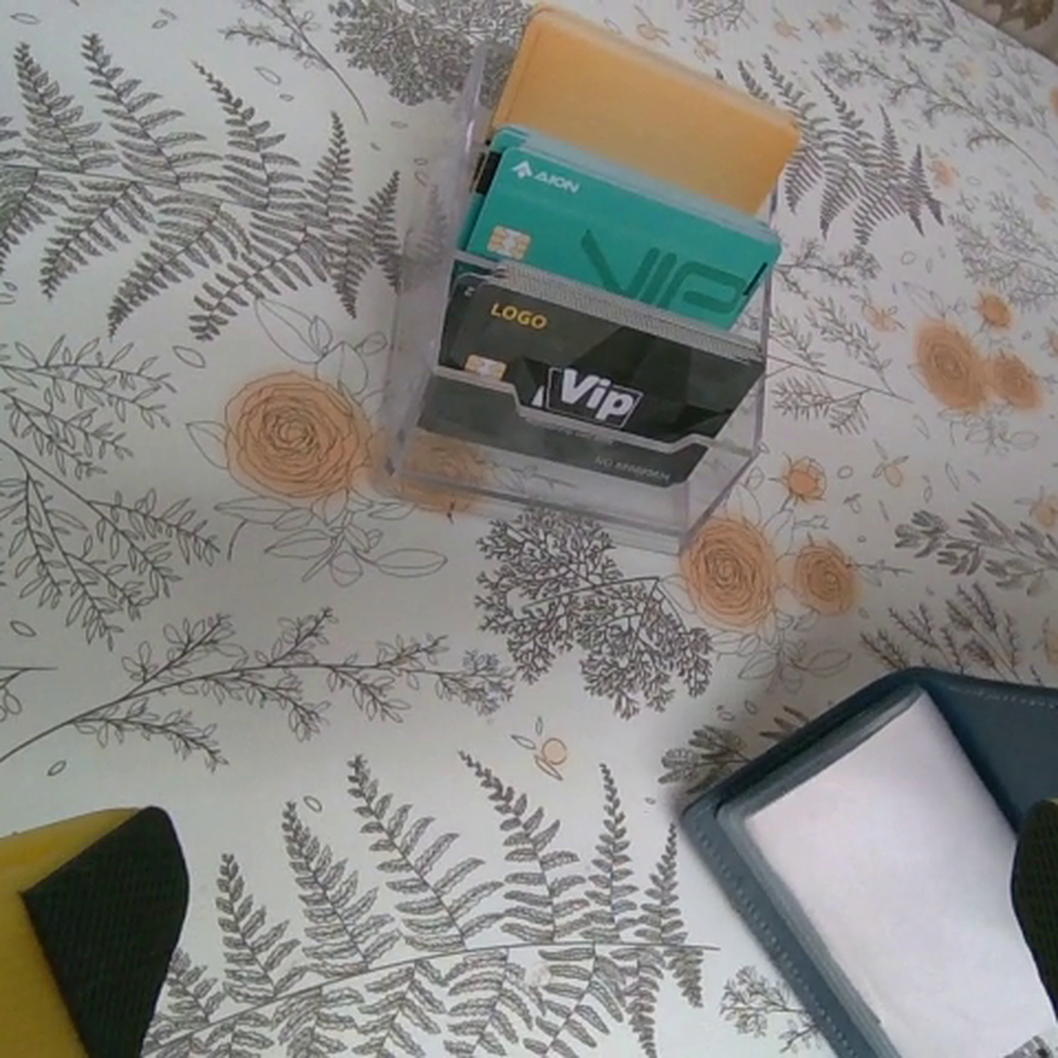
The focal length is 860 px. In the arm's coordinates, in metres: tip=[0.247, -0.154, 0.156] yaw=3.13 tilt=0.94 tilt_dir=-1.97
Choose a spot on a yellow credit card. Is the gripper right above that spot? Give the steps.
Yellow credit card: pixel (640, 113)
Going straight down, the gripper lands at: (334, 867)
Gap right in the image ≈ 0.053 m
Gap up in the image ≈ 0.203 m
Image right, in the arm's axes = (cos(yaw), sin(yaw)) = (cos(3.13), sin(3.13)) = (-1.000, 0.012)
Image up, in the arm's axes = (-sin(yaw), cos(yaw)) = (-0.012, -1.000)
Move = gap right × image right + gap up × image up = 0.053 × (-1.000, 0.012) + 0.203 × (-0.012, -1.000) = (-0.055, -0.202) m
New position = tip + move = (0.247, -0.154) + (-0.055, -0.202) = (0.192, -0.356) m
Length of the move = √((-0.055)² + (-0.202)²) = 0.209 m
Lined up (within 0.02 m)? 0.209 ≥ 0.02, so no
